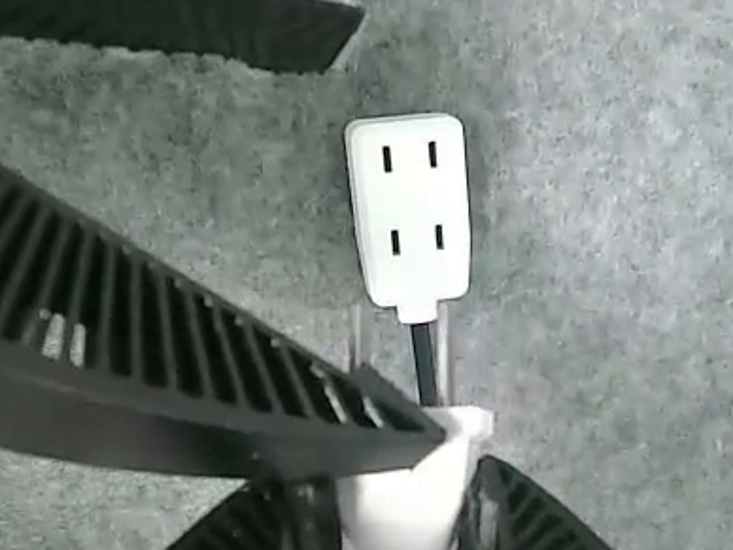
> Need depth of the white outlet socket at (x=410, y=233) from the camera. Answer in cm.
About 22 centimeters
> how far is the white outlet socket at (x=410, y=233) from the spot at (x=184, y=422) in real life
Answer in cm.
About 15 centimeters
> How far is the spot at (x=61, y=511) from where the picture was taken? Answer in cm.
About 25 centimeters
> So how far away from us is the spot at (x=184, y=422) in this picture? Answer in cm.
About 8 centimeters
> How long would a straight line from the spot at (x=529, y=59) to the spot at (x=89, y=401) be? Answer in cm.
About 19 centimeters
